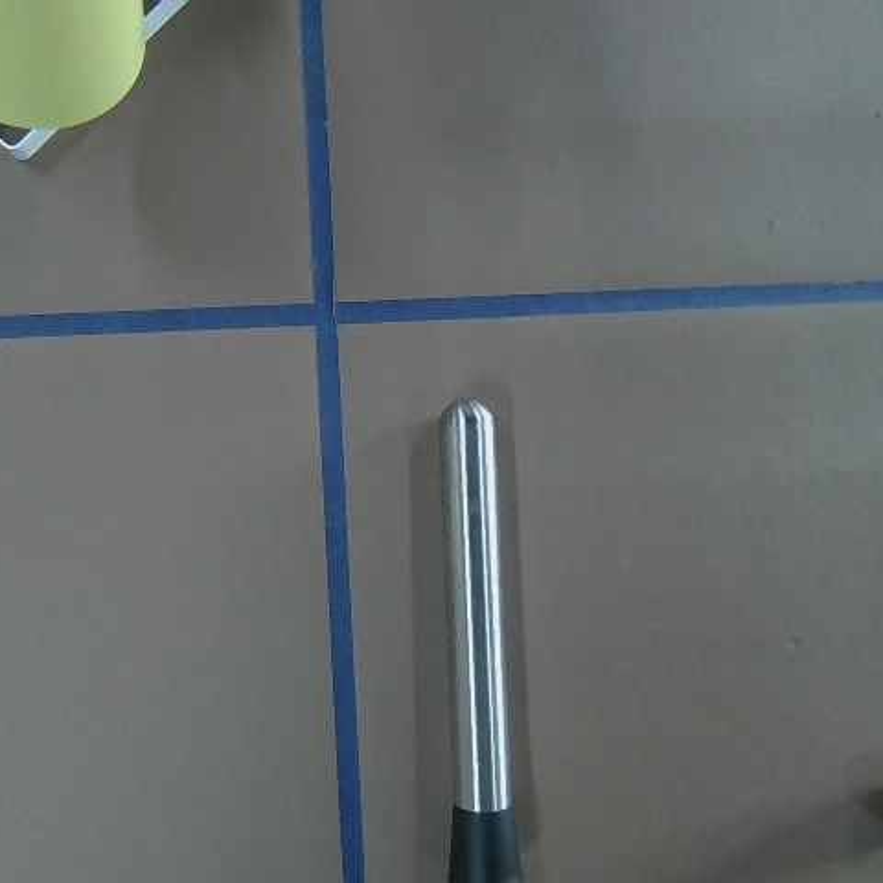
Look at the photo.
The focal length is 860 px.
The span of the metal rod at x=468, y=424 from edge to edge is 2.2 centimetres.
